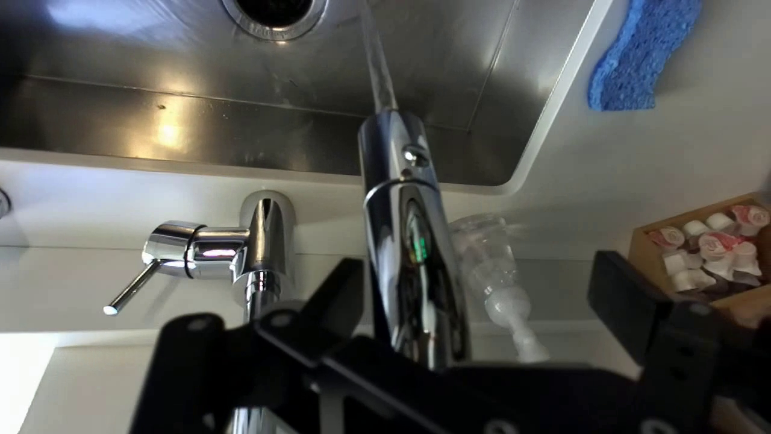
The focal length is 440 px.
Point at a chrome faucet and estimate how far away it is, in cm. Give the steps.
Location: (244, 254)
Endpoints: (143, 250), (294, 258)
Size in pixels = sqrt((294 - 143)**2 + (258 - 250)**2) = 151 px
Real size ~ 12.6 cm
Distance from the camera = focal length * real size / size in pixels = 440 * 12.6 / 151 = 36.7 cm
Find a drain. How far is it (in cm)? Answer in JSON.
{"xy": [277, 20], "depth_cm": 50.6}
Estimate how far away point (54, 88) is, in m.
0.480
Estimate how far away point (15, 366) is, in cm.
38.7
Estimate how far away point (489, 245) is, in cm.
49.8
